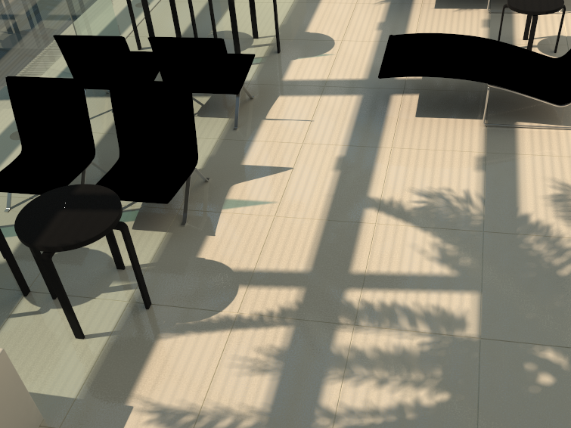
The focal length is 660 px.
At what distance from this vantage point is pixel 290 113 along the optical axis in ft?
22.4

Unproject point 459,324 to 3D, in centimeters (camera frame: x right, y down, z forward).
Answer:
(116, 73, 431)

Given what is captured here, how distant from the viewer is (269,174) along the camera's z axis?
596cm

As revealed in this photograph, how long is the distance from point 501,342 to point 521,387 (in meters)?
0.38

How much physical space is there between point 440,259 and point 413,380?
3.89 ft

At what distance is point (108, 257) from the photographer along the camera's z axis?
518 centimetres

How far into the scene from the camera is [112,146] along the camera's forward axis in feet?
21.5

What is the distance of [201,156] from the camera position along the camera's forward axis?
629 centimetres

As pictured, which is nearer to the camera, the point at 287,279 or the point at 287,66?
the point at 287,279

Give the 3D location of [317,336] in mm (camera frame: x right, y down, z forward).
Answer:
(212, 806, 4322)

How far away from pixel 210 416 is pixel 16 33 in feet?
14.4

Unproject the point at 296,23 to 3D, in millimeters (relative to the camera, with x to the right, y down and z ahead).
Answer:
(132, -2284, 8632)

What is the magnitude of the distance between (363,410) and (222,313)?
4.20 ft

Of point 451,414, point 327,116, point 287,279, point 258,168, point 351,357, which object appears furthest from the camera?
point 327,116

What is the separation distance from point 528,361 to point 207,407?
79.3 inches

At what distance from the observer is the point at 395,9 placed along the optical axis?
873 centimetres

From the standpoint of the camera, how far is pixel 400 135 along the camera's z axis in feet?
20.7

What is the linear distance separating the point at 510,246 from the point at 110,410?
10.1 feet

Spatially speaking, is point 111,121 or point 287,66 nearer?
point 111,121

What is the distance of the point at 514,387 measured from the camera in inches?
152

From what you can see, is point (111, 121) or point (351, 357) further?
point (111, 121)

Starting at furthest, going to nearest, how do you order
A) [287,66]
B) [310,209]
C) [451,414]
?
[287,66]
[310,209]
[451,414]

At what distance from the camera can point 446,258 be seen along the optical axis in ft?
16.0
